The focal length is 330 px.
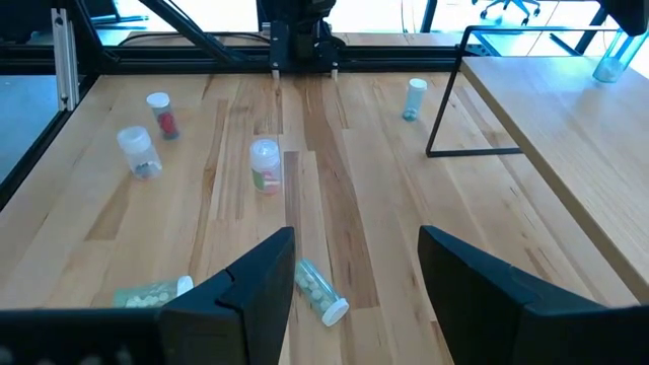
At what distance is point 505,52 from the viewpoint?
0.388 meters

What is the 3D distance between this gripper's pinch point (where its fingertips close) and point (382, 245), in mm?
262

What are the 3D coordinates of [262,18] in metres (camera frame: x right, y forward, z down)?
(-0.157, 0.738, -0.371)

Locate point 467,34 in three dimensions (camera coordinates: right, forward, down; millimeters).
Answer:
(147, 354, -161)

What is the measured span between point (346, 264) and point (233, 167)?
196mm

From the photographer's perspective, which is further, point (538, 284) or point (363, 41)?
point (363, 41)

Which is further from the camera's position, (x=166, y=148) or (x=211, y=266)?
(x=166, y=148)

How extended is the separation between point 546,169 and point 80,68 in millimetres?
668

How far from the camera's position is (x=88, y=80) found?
0.539 meters

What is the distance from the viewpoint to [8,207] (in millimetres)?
362

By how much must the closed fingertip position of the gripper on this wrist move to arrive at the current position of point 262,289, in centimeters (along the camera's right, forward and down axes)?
(-2.5, -4.0, 0.4)

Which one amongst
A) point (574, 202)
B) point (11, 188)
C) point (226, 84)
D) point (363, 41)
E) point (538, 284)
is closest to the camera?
point (538, 284)

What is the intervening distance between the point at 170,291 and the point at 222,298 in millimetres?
271

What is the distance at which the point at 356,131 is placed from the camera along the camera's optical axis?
0.497 metres

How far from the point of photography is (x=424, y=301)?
0.321 meters

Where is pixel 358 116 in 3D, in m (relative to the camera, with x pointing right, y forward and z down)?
(0.042, 0.524, -0.107)

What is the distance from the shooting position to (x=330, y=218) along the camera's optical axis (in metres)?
0.383

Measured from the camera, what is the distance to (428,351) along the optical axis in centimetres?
29.0

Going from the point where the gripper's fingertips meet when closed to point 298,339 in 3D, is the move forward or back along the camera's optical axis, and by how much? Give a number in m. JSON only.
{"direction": "forward", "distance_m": 0.181}

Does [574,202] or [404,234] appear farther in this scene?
[404,234]

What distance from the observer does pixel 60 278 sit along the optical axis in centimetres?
31.2

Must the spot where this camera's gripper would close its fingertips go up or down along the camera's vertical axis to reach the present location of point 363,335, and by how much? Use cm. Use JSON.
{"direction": "down", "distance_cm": 11.8}

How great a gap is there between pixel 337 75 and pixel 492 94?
13.56 inches

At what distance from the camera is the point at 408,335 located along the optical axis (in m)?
0.299

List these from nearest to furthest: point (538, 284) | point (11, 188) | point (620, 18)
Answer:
point (538, 284) < point (620, 18) < point (11, 188)

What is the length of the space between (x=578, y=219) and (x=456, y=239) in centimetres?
18.7
